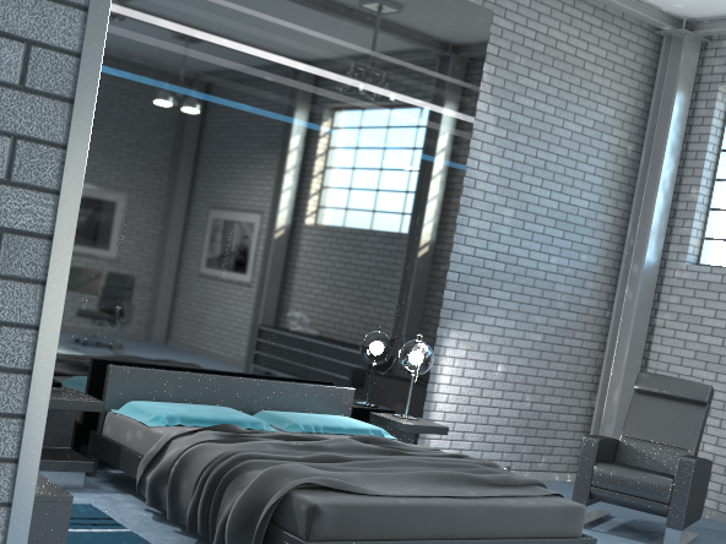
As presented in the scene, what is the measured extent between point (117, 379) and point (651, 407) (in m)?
3.84

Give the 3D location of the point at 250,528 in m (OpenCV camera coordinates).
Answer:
(-0.50, 1.15, 4.82)

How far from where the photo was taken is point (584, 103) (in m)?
8.96

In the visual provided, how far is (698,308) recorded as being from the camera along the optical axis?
9.01m

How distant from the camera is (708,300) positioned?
8.94 metres

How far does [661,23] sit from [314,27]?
11.1 feet

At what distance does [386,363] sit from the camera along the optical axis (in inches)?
306

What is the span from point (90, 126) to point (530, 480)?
4.58 meters

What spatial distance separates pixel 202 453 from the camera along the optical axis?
17.6ft

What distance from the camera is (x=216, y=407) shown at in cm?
656

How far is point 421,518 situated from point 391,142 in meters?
3.32

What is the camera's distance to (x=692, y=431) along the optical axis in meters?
7.62

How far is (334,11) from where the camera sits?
7231 millimetres

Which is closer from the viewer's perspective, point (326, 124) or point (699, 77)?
point (326, 124)

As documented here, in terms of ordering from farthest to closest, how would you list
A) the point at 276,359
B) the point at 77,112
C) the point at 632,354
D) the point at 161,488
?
the point at 632,354, the point at 276,359, the point at 161,488, the point at 77,112

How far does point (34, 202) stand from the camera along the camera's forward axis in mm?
1694

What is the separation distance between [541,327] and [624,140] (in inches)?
69.9

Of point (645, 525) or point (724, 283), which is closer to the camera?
point (645, 525)

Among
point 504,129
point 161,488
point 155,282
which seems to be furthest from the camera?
point 504,129

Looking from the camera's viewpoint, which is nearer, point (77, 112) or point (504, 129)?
point (77, 112)

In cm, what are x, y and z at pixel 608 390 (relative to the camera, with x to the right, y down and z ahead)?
(211, 102, 933)

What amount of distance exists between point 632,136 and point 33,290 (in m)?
8.24

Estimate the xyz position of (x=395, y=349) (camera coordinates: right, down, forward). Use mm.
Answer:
(234, 562, 7816)
